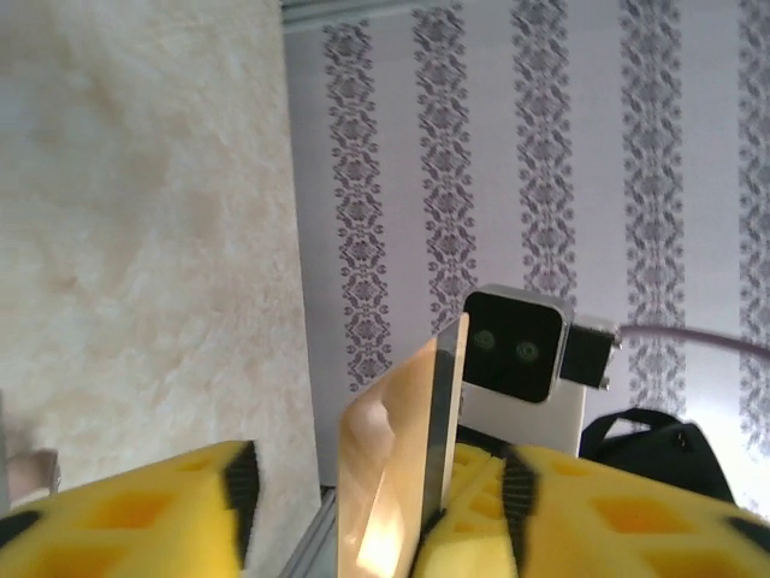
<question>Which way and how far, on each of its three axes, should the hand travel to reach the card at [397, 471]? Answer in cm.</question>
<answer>right 0.3 cm, then down 0.5 cm, then forward 0.3 cm</answer>
